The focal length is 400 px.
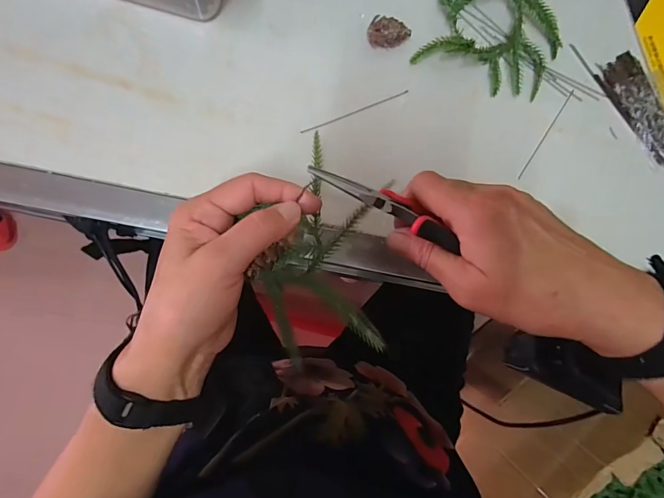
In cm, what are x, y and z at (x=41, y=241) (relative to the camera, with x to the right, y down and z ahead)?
(-76.8, -2.1, 106.7)

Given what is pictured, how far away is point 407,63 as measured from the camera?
0.347m

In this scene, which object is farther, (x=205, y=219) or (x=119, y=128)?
(x=119, y=128)

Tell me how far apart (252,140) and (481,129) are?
7.86 inches

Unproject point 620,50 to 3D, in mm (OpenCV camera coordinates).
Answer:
(268, -185, 368)

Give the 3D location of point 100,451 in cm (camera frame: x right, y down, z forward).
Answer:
(-14.1, 12.3, 24.5)

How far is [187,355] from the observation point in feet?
0.732

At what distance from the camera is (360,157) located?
0.344 meters

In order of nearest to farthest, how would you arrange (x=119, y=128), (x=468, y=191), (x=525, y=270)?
(x=525, y=270), (x=468, y=191), (x=119, y=128)

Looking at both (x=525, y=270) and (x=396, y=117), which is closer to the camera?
(x=525, y=270)

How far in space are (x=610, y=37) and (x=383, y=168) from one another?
9.89 inches

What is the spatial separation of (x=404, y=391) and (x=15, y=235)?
106.9 centimetres

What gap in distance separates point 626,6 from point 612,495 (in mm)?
876

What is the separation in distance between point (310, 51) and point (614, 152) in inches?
11.40

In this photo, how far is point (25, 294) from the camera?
1129 mm

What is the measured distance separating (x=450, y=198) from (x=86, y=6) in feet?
1.058

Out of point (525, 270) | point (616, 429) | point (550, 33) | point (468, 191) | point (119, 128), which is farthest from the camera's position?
point (616, 429)

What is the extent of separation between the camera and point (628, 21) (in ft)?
1.210

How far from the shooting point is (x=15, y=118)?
0.312 m

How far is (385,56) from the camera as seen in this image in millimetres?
344

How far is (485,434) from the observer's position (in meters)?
0.780

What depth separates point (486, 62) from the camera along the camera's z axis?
1.151 feet

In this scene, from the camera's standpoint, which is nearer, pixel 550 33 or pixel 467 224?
pixel 467 224
